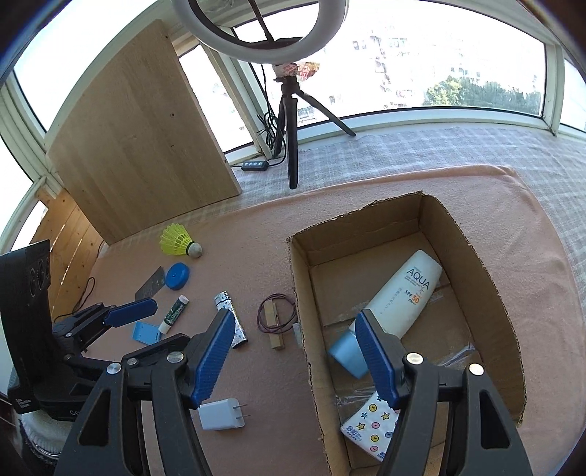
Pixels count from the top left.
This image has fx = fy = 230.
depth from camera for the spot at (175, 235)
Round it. 36 cm or so.
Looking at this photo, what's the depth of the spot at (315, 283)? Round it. I'd estimate 27 cm.
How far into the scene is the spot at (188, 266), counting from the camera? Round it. The spot at (188, 266) sits about 37 cm away.
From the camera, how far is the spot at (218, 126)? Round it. 46 cm or so.
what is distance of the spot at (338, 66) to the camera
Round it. It's 35 cm away.
